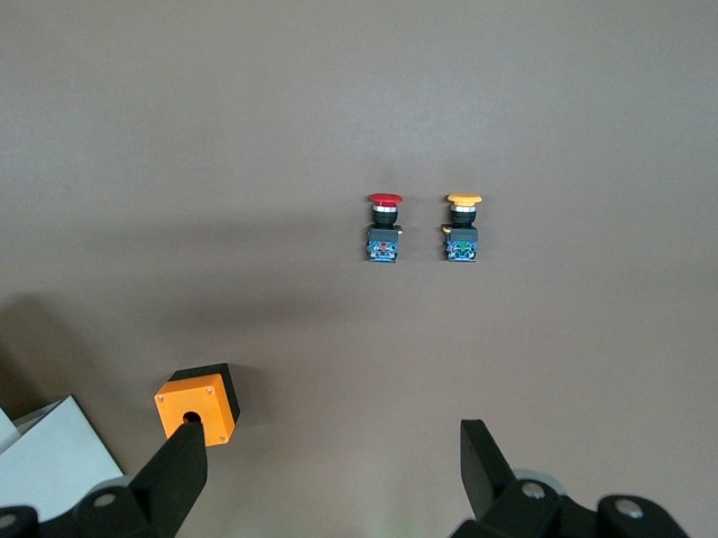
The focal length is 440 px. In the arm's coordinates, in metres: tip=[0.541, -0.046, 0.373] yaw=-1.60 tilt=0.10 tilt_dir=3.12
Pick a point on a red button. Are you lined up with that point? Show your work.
Red button: pixel (383, 198)
Going straight down, the gripper lands at: (349, 252)
Offset right in the picture ≈ 0.040 m
Offset up in the picture ≈ 0.066 m
Picture right, in the arm's axes = (cos(yaw), sin(yaw)) = (cos(-1.60), sin(-1.60)) = (-0.029, -1.000)
Picture up, in the arm's axes = (-sin(yaw), cos(yaw)) = (1.000, -0.029)
Move = offset right × picture right + offset up × picture up = 0.040 × (-0.029, -1.000) + 0.066 × (1.000, -0.029) = (0.065, -0.042) m
Goal = tip + move = (0.541, -0.046) + (0.065, -0.042) = (0.606, -0.088) m
Distance to move = √(0.065² + (-0.042)²) = 0.077 m
Lined up (within 0.02 m)? 0.077 ≥ 0.02, so no
